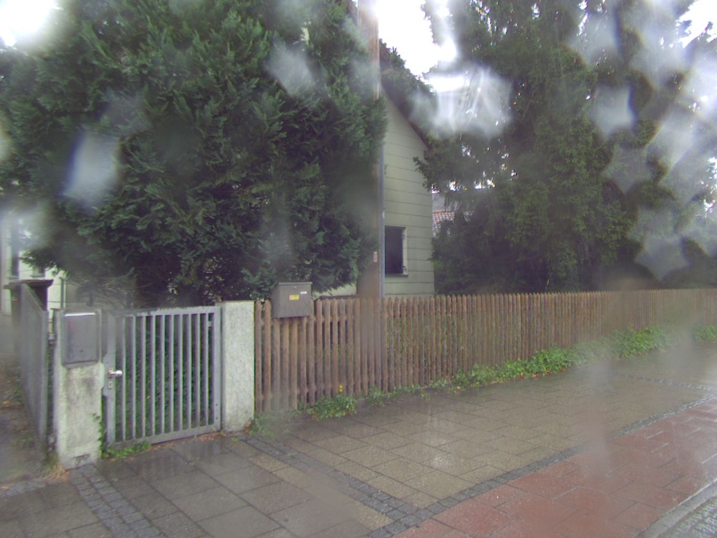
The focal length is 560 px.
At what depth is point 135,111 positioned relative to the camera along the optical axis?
14.6ft

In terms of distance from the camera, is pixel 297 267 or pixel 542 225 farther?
pixel 542 225

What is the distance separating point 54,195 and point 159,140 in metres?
1.25

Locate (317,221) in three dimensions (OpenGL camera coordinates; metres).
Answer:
(-0.41, 0.45, -5.60)

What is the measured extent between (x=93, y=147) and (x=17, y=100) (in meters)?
0.78

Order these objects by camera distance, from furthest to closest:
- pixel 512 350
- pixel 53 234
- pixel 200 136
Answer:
1. pixel 512 350
2. pixel 53 234
3. pixel 200 136

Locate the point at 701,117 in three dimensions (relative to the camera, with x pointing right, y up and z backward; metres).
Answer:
(5.87, 2.49, -9.62)

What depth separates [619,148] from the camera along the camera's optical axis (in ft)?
38.4

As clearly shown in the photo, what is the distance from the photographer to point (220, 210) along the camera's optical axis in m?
5.04

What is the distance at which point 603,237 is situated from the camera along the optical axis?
10.1 metres

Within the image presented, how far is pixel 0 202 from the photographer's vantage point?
219 inches

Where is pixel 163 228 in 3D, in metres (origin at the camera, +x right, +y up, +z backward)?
(-1.66, 0.33, -4.80)

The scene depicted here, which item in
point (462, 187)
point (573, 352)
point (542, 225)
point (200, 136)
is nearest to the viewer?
point (200, 136)

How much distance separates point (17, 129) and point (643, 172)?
9.69 metres

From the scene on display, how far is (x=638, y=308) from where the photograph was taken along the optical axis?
10.1 m

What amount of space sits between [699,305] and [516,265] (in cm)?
416

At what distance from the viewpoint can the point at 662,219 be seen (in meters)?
10.4

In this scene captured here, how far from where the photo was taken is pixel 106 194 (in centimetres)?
450

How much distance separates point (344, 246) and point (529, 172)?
17.9 ft

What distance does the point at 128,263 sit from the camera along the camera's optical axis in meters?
5.18

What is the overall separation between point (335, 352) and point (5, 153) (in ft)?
12.7

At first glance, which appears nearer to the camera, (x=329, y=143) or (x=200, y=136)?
(x=200, y=136)

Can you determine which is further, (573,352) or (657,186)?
(657,186)
